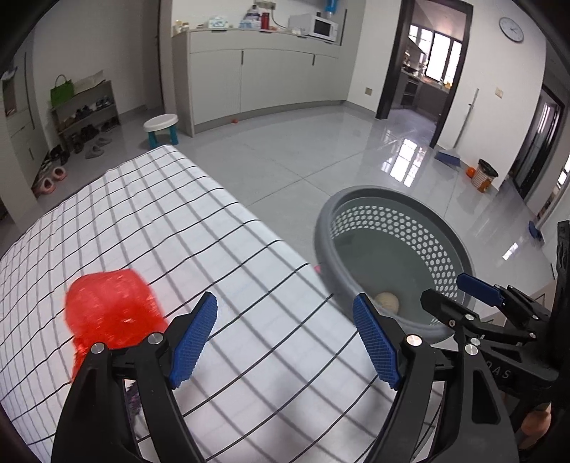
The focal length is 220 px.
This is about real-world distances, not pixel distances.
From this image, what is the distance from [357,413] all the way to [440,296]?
12.8cm

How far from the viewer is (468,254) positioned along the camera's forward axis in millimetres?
260

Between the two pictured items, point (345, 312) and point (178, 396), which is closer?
point (178, 396)

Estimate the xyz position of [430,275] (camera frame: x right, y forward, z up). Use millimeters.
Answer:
(271, 340, -69)

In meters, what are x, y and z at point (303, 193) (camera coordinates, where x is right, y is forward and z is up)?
(0.088, 1.053, 0.219)

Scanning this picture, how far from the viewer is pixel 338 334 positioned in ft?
0.65

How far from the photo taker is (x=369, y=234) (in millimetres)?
405

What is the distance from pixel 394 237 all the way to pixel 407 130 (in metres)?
2.58

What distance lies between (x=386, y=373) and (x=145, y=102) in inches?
122.68

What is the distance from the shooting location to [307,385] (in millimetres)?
164

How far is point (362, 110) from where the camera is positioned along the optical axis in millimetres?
2289

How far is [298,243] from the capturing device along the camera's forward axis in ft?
2.80

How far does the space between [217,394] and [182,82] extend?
1702 millimetres

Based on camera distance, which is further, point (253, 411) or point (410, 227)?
point (410, 227)

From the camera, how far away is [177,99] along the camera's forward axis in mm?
1287

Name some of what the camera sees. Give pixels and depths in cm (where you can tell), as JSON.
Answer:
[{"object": "pale ball", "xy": [387, 303]}, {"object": "checked tablecloth", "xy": [214, 221], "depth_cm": 28.2}]

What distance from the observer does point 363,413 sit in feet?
0.47

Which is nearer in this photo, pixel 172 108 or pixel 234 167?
pixel 234 167
